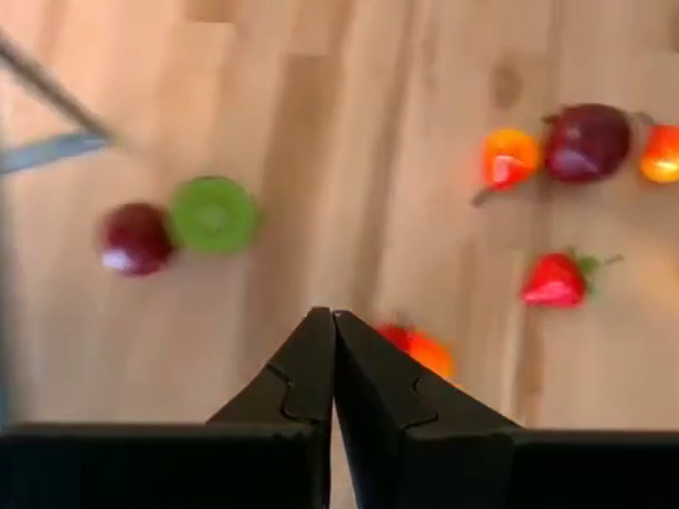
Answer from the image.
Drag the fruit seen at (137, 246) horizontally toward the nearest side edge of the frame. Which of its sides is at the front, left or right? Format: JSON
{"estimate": "left"}
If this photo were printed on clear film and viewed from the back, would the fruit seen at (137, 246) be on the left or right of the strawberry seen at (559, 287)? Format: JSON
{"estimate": "right"}
